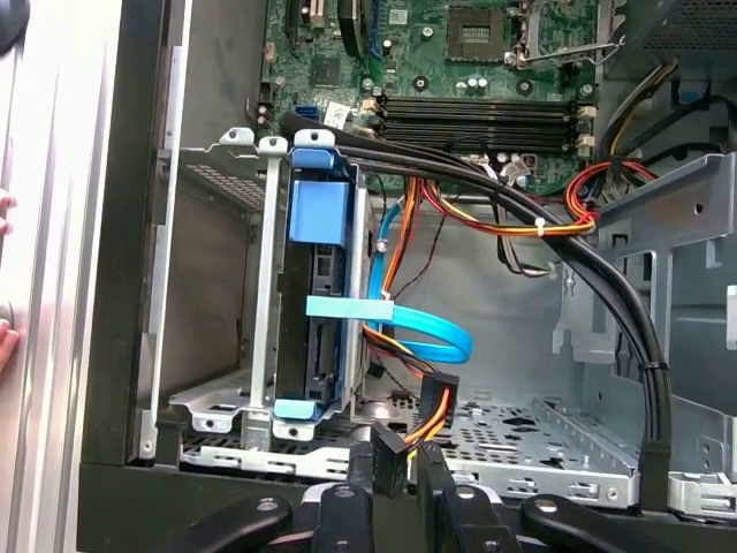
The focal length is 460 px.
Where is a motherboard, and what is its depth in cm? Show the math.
Location: (483, 69)
Endpoints: (261, 88), (594, 98)
Size in the image = sqrt((594 - 261)^2 + (98 - 88)^2) = 333 px
Real size ≈ 24.1 cm
Distance = focal length * real size / size in the image = 460 * 24.1 / 333 = 33.3 cm
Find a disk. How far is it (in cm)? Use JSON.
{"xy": [297, 277], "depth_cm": 19.6}
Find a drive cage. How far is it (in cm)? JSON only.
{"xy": [263, 287], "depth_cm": 19.6}
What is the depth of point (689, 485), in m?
0.165
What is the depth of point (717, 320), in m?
0.181
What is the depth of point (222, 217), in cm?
30.1
